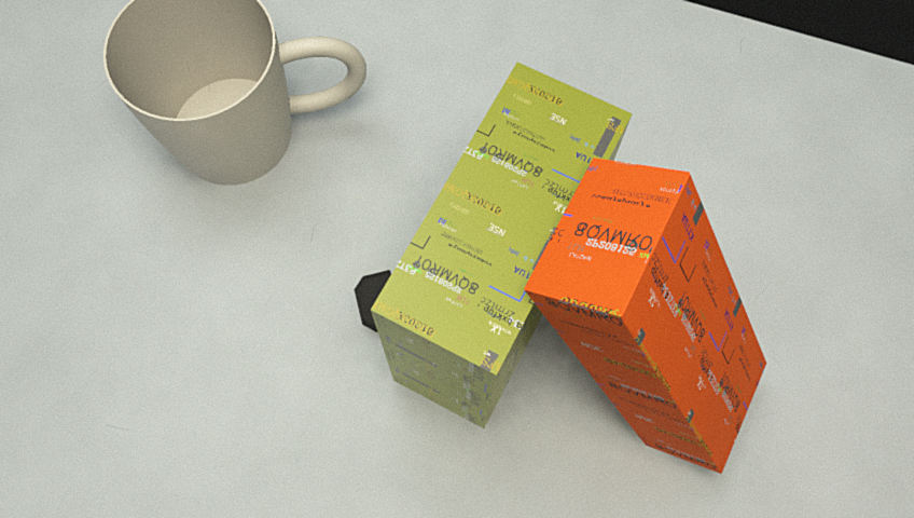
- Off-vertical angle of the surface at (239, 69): 8°
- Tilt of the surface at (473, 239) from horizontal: 0°
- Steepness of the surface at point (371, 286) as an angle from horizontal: 1°
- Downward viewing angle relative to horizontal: 70°
